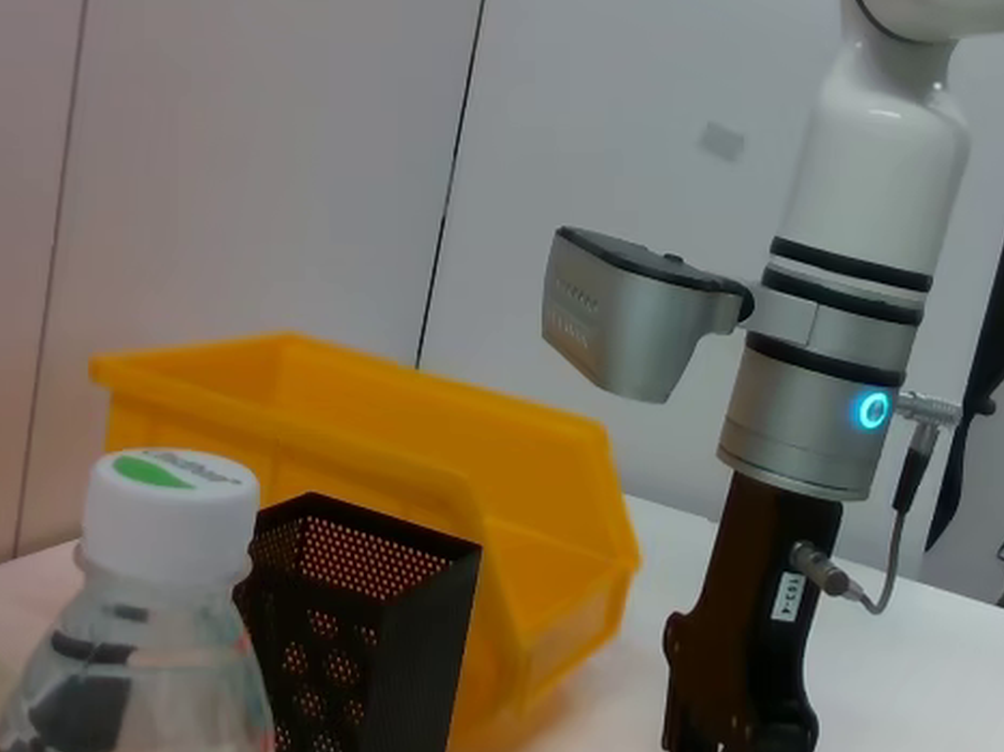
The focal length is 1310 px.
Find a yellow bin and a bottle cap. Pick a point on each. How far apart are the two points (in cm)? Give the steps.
Yellow bin: pixel (510, 475), depth: about 63.0 cm
Bottle cap: pixel (166, 510), depth: about 24.0 cm
Difference in the image plane: about 4.9 cm
Depth difference = 63.0 - 24.0 = 39.0 cm
Straight-line distance = sqrt(difference in the image plane^2 + depth difference^2) = sqrt(4.9^2 + 39.0^2) = 39.3 cm
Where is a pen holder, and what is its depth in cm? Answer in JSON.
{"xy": [349, 611], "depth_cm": 38.9}
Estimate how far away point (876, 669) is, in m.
0.709
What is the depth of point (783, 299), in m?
0.441
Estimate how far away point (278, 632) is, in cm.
40.0
